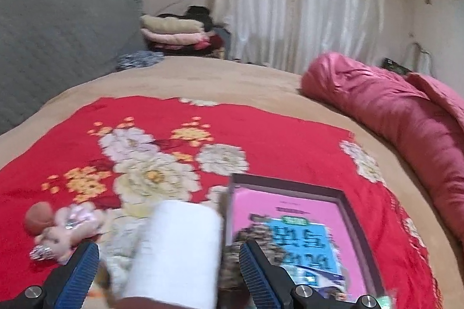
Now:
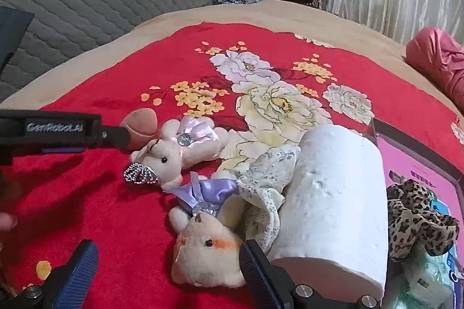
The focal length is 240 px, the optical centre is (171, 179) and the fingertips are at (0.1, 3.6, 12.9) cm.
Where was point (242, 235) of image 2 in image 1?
[108, 287]
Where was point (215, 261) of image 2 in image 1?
[90, 305]
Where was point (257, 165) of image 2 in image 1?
[110, 240]
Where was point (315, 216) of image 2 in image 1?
[140, 270]
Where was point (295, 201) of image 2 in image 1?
[132, 262]
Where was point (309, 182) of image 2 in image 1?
[140, 248]
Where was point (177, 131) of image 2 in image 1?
[66, 217]
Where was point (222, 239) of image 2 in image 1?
[92, 291]
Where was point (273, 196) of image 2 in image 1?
[116, 261]
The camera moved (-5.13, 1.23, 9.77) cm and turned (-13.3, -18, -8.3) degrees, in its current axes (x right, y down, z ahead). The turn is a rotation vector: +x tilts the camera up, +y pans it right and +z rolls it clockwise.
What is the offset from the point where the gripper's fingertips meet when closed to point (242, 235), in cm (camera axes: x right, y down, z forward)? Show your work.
Same point in image 1: (108, 287)
Lens distortion: too large to triangulate
Depth by eye ≈ 16.1 cm
Right of the camera ≈ 5.1 cm
Down from the camera ≈ 4.0 cm
Offset = (right, down, depth) − fingertips = (5.1, 4.0, 16.1) − (0.1, 3.6, 12.9) = (5.0, 0.4, 3.2) cm
Would the fingertips close on that exact spot? no
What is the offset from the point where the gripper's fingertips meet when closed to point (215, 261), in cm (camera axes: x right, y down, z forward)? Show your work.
Same point in image 1: (90, 305)
Lens distortion: too large to triangulate
Depth by eye ≈ 14.7 cm
Right of the camera ≈ 2.9 cm
Down from the camera ≈ 5.3 cm
Offset = (right, down, depth) − fingertips = (2.9, 5.3, 14.7) − (0.1, 3.6, 12.9) = (2.8, 1.7, 1.8) cm
Would the fingertips close on that exact spot? no
